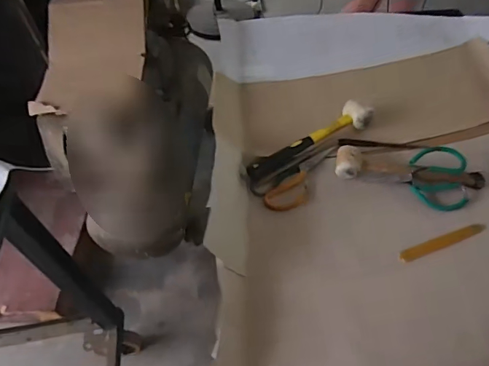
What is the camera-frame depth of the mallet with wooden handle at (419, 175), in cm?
75.9
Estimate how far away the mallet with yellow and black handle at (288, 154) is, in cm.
80.5
